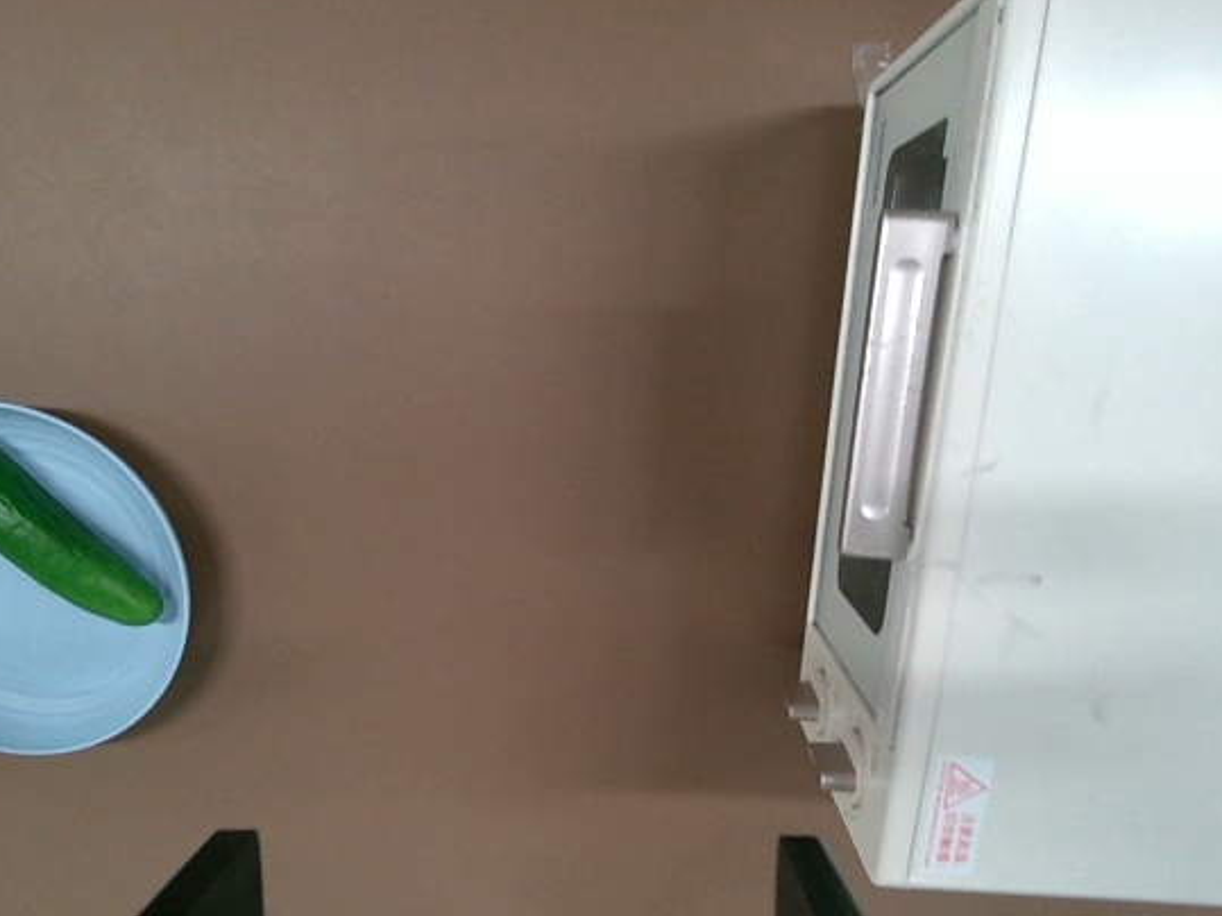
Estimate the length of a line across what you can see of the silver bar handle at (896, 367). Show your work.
Actual size ≈ 13.1 cm
Edges: (869, 555), (920, 212)
Apparent size = √((920 - 869)² + (555 - 212)²) = 347 px
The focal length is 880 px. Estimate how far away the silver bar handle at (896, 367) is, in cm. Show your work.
Depth = focal length × actual size / apparent size = 880 × 13.1 / 347 = 33.2 cm
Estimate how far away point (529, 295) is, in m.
0.514
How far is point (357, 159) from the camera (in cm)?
49.7
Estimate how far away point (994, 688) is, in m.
0.345
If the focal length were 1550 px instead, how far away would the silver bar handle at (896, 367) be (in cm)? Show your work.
Depth = focal length × actual size / apparent size = 1550 × 13.1 / 347 = 58.5 cm
